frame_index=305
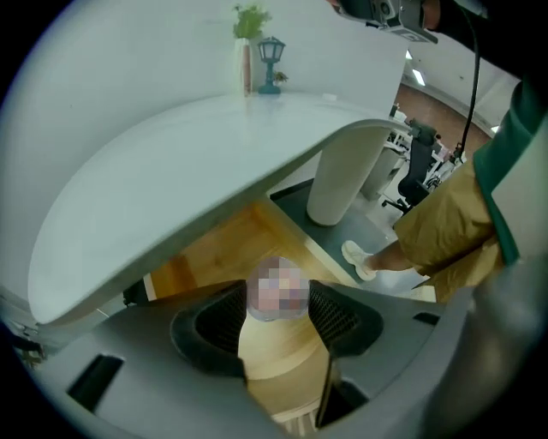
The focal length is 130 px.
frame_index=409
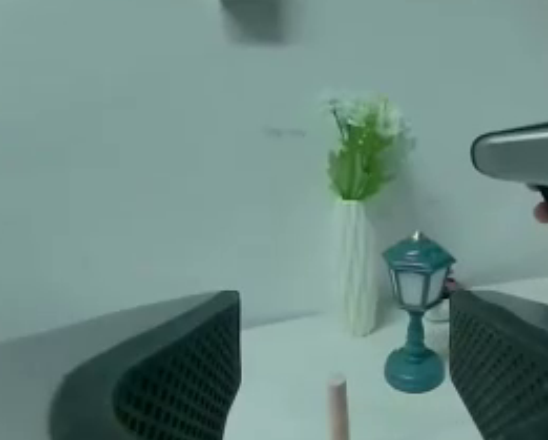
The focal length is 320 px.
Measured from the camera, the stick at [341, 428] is 10 inches away.
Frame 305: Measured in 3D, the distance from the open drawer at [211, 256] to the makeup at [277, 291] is 8 inches.
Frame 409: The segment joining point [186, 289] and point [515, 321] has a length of 21 inches.
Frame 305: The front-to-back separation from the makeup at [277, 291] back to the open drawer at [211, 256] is 6 inches.
